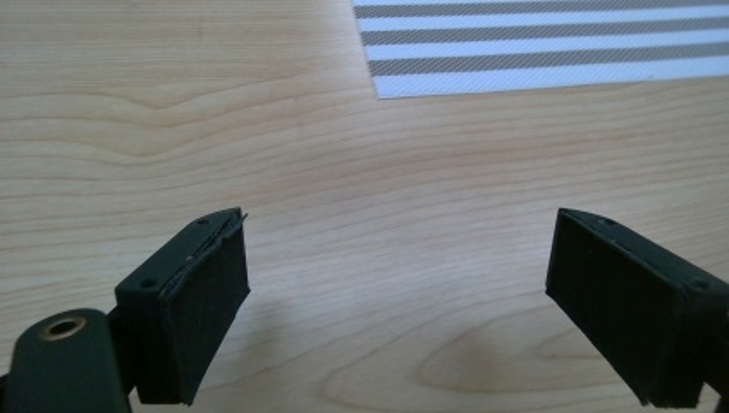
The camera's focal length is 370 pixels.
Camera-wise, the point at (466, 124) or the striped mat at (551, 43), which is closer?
the point at (466, 124)
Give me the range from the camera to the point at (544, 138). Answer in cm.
16.5 cm
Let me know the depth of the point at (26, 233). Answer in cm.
12.5 cm
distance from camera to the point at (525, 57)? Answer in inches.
7.6 in
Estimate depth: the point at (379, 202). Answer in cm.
14.2 cm
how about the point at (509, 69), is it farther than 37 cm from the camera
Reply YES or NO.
NO
